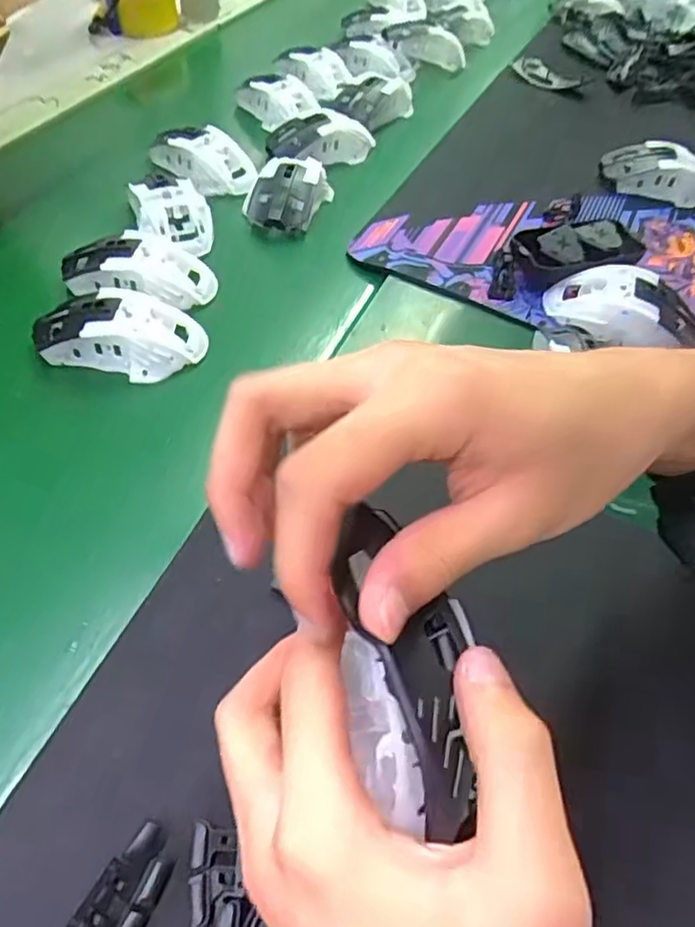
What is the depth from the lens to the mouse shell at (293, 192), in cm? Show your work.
Opposite edges: (245, 197), (333, 197)
Physical size across the line of sight: about 7.8 cm
Size in the image = 333 - 245 = 88 px
Focal length: about 640 px
Depth = focal length * physical size / size in the image = 640 * 7.8 / 88 = 56.7 cm
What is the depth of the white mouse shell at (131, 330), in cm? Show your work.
Opposite edges: (35, 320), (204, 357)
Physical size across the line of sight: about 12.0 cm
Size in the image = sqrt((204 - 35)^2 + (357 - 320)^2) = 173 px
Depth = focal length * physical size / size in the image = 640 * 12.0 / 173 = 44.4 cm
